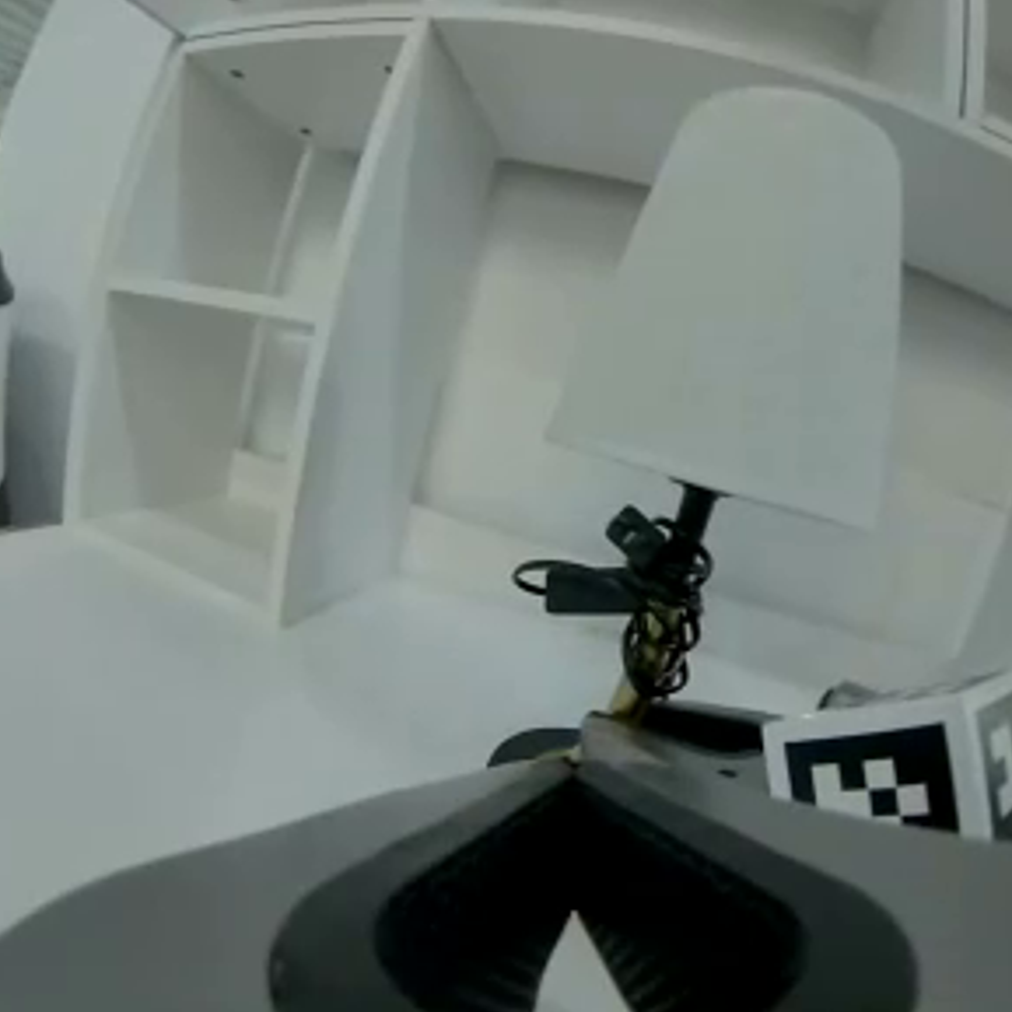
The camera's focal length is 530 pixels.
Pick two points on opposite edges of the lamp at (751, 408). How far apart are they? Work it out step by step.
True size ≈ 12.3 cm
Edges: (572, 371), (888, 437)
Size in the image = sqrt((888 - 572)^2 + (437 - 371)^2) = 323 px
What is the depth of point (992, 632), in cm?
50.2
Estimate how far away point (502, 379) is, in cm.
60.3
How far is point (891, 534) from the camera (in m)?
0.555
